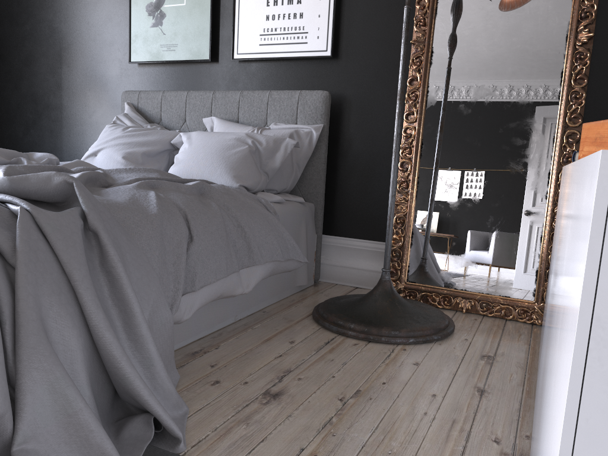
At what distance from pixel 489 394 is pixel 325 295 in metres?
1.45

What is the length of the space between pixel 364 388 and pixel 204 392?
0.60 meters

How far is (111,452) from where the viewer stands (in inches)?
51.9

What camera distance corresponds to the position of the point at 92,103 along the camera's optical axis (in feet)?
14.7

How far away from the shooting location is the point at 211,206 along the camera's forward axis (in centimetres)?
246

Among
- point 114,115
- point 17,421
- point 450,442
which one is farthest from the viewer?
point 114,115

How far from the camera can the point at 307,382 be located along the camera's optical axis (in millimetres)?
2048

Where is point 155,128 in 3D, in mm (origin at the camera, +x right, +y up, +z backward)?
(-1078, 800, -3831)

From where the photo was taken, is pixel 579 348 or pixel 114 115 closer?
pixel 579 348

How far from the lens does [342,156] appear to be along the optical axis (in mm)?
3580

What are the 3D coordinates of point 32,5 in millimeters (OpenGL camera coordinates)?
(-2404, 2061, -4659)

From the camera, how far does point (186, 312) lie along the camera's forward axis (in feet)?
6.89

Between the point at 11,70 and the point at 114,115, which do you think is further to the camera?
the point at 11,70

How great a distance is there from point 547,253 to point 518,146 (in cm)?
62

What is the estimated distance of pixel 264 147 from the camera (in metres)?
3.19

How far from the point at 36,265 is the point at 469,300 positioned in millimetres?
2404

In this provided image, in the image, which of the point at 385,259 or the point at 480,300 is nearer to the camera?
the point at 385,259

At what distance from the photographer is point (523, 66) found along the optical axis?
296cm

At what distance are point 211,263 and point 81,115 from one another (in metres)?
3.04

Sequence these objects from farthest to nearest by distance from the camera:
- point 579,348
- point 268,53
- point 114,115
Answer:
1. point 114,115
2. point 268,53
3. point 579,348

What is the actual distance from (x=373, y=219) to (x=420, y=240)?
413mm

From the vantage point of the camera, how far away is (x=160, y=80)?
4.16 m

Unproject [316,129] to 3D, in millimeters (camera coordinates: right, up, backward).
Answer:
(83, 708, -3425)
